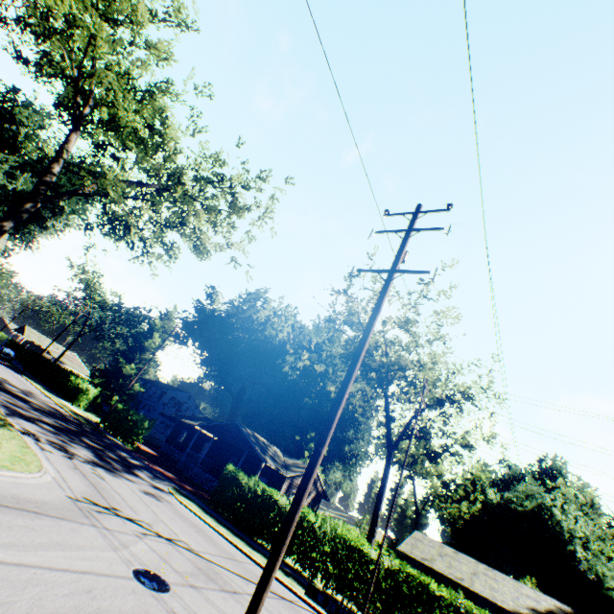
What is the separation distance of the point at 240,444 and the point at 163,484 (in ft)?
37.9

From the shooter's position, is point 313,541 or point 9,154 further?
point 9,154

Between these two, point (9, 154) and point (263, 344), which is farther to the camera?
point (263, 344)

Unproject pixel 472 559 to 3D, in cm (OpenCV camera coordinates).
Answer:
(1537, 2348, 2852)

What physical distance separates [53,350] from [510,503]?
3861 inches

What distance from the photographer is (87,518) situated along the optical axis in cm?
962

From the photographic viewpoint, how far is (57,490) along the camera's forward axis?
34.2 feet

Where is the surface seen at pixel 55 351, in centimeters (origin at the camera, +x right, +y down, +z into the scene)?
(-6040, 1070, 7362)

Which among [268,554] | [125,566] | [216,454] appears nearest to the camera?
[125,566]

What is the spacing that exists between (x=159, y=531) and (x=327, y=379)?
152ft

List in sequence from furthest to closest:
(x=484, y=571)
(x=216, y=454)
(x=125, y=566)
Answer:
(x=216, y=454) → (x=484, y=571) → (x=125, y=566)

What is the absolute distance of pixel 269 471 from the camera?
1337 inches

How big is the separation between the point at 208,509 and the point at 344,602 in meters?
9.66

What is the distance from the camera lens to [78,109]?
14781 mm

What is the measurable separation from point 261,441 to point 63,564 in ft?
95.9

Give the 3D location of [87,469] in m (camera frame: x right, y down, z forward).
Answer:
(-10.58, 7.85, 14.82)

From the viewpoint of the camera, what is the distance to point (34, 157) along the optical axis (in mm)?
37812

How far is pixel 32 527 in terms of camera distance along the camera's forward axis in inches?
297

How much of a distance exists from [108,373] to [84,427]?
66.9 feet

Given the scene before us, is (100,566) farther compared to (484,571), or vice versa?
(484,571)

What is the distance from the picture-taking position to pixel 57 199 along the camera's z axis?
45.7ft

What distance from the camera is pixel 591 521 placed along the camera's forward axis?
47.8 m

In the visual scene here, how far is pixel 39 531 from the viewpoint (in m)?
7.56
